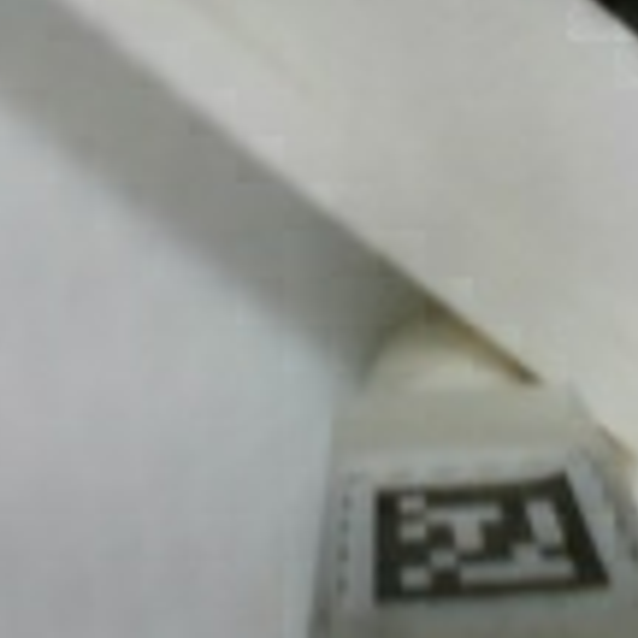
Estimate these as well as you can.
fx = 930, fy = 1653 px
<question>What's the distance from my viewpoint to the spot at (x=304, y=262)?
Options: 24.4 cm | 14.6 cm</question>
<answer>14.6 cm</answer>
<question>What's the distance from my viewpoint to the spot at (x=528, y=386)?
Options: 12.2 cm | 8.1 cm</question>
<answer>12.2 cm</answer>
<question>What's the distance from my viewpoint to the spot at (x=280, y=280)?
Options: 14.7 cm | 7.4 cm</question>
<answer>14.7 cm</answer>
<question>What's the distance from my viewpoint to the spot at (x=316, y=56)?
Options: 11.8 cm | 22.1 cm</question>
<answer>11.8 cm</answer>
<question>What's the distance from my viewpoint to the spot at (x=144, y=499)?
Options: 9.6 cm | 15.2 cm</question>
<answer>15.2 cm</answer>
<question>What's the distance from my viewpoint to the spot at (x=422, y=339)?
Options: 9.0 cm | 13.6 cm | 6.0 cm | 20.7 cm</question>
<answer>13.6 cm</answer>
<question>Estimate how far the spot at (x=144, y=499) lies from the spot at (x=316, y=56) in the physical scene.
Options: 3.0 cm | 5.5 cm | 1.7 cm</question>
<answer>5.5 cm</answer>
